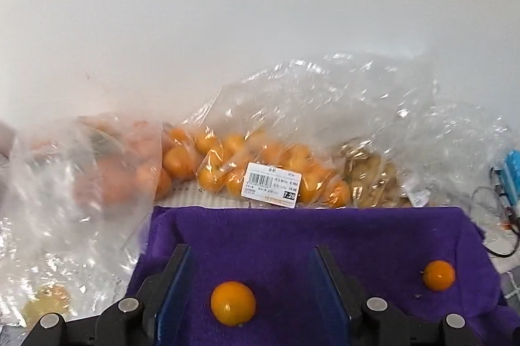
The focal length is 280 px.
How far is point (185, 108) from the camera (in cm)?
33.5
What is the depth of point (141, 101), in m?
0.328
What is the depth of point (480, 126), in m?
0.273
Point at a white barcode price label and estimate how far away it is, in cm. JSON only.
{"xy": [273, 185], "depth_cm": 28.2}
